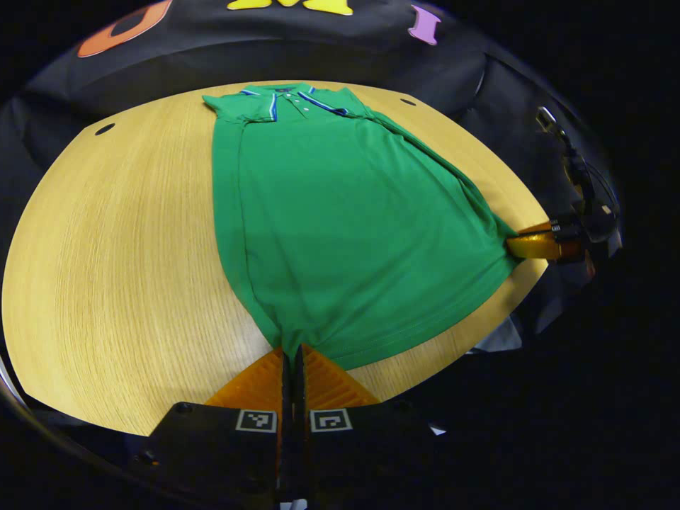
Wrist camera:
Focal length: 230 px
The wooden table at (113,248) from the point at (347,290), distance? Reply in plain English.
Just about 8.7 inches.
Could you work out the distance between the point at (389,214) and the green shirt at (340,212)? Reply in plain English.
approx 2.1 inches
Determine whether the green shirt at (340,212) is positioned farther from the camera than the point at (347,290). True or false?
true
